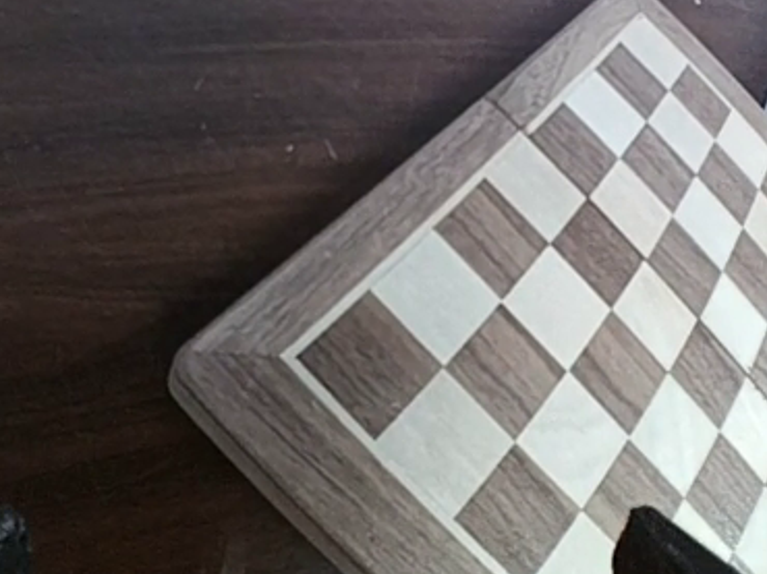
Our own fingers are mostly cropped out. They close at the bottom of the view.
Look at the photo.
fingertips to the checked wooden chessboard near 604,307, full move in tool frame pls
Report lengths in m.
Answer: 0.091 to the right, then 0.035 down, then 0.118 forward
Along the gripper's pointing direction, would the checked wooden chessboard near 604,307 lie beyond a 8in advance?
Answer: Nope
